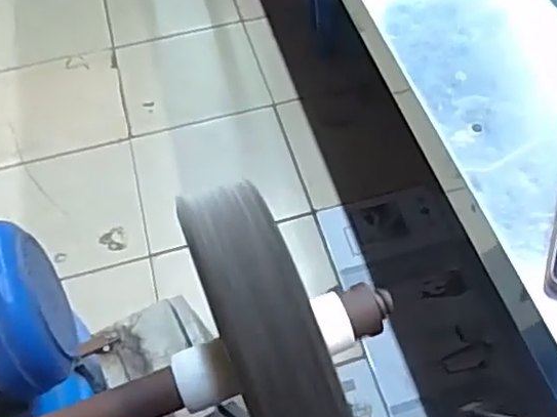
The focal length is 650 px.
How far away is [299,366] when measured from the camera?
376 millimetres

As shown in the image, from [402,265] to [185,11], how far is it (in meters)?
1.21

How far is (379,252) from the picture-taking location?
1509 mm

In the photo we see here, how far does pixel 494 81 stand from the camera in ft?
2.45

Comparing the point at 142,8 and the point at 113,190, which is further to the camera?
the point at 142,8

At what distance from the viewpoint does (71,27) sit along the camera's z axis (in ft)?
7.22

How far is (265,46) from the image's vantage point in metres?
2.05

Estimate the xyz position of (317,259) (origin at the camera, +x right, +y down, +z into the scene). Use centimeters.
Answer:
(9.3, 12.1, 152.8)

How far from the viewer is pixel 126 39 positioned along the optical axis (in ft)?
6.96

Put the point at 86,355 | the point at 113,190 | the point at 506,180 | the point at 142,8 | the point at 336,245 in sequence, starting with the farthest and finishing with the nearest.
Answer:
the point at 142,8 → the point at 113,190 → the point at 336,245 → the point at 86,355 → the point at 506,180

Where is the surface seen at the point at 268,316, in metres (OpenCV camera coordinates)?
(-0.006, 0.063, 0.380)

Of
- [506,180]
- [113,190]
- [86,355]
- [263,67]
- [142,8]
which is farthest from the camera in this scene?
[142,8]

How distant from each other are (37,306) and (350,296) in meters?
0.43

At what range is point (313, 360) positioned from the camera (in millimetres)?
380

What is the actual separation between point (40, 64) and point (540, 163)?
1791mm

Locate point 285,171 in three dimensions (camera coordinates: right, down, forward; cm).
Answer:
(2.0, -9.5, 168.7)

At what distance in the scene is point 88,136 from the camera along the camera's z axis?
1850 mm

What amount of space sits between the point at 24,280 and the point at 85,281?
2.270ft

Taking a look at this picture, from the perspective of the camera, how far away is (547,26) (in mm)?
785

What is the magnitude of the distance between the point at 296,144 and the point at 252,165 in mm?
134

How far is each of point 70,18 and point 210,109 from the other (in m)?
0.69

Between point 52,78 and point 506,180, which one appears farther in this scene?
point 52,78

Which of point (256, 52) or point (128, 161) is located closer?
point (128, 161)
